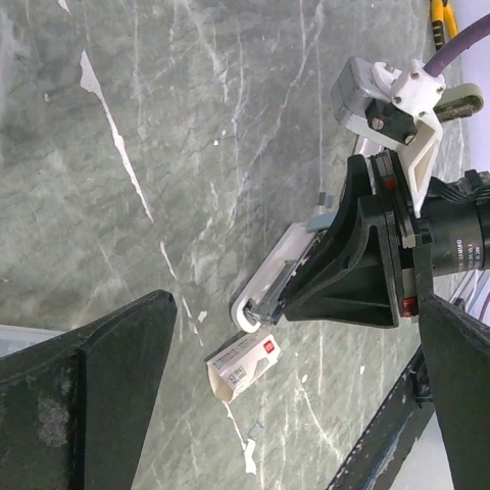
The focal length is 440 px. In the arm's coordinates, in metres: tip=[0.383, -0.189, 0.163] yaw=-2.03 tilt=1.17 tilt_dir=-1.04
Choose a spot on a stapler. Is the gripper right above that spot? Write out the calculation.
Stapler: at (274, 281)
Spot straight below the gripper: (83, 275)
Gap right in the image ≈ 0.150 m
Gap up in the image ≈ -0.012 m
Image right, in the arm's axes = (cos(yaw), sin(yaw)) = (cos(-2.03), sin(-2.03)) = (-0.443, -0.896)
Image up, in the arm's axes = (-sin(yaw), cos(yaw)) = (0.896, -0.443)
Move = gap right × image right + gap up × image up = 0.150 × (-0.443, -0.896) + (-0.012) × (0.896, -0.443) = (-0.077, -0.129) m
Target = tip + move = (0.383, -0.189) + (-0.077, -0.129) = (0.306, -0.318) m
Distance to move = √((-0.077)² + (-0.129)²) = 0.150 m
Lined up (within 0.02 m)? 0.150 ≥ 0.02, so no
